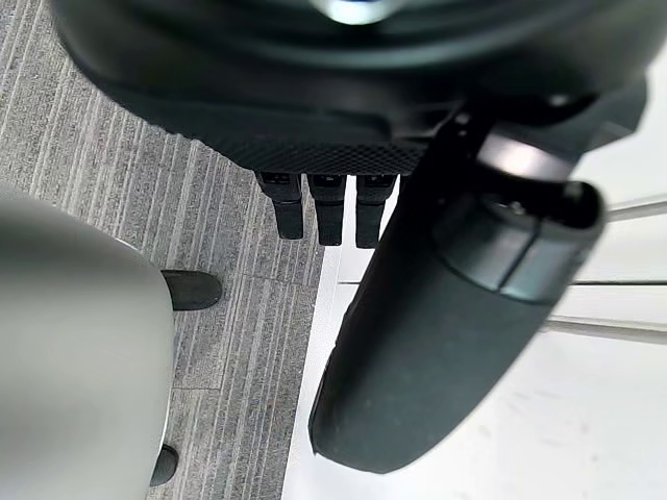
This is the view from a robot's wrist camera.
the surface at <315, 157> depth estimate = 8 cm
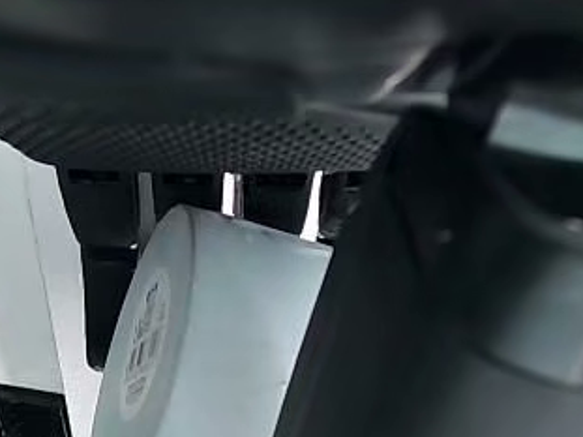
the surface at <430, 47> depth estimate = 5 cm
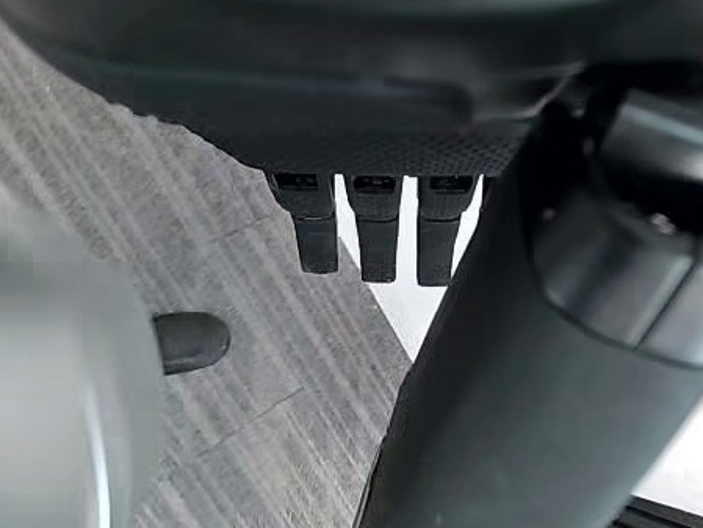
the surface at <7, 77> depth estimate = 58 cm
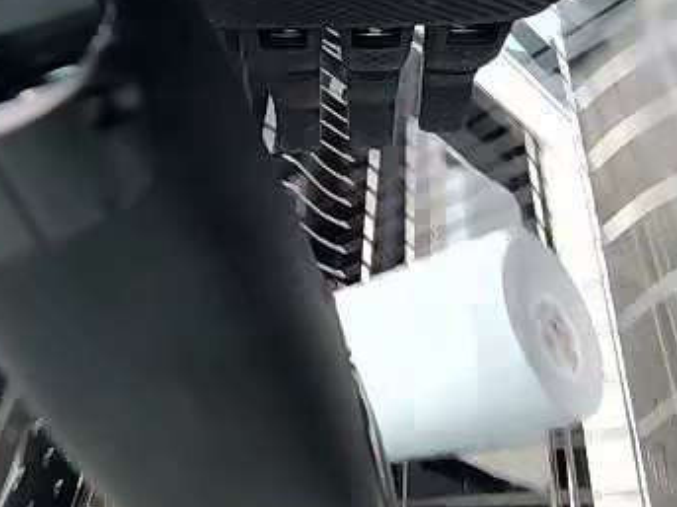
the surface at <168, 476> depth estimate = 7 cm
